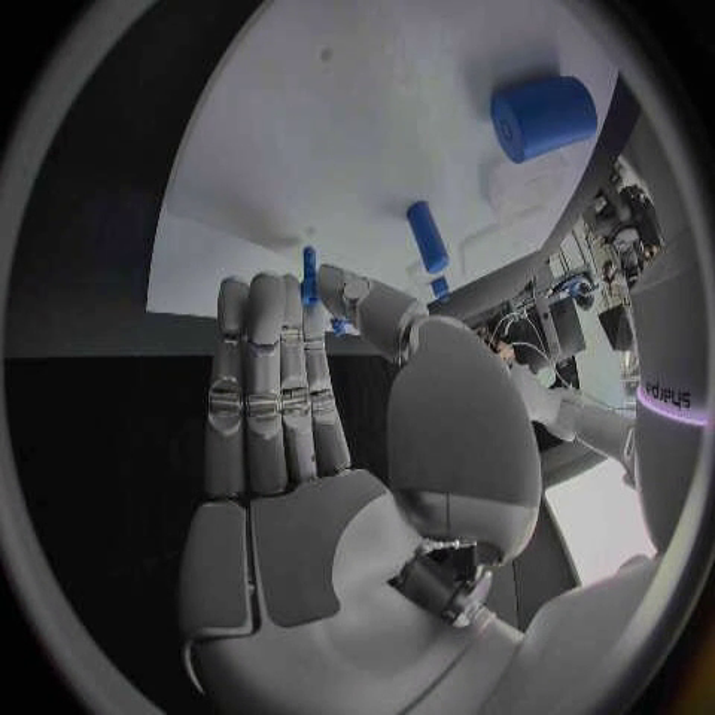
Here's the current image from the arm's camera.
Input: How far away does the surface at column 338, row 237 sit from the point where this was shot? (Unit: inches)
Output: 5.6
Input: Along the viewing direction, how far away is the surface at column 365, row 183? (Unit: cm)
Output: 10.4
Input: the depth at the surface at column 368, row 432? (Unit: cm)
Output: 103.9
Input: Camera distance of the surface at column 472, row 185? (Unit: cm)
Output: 11.7
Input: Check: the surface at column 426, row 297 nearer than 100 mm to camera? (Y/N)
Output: N
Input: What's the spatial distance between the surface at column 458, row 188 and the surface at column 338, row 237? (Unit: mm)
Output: 98
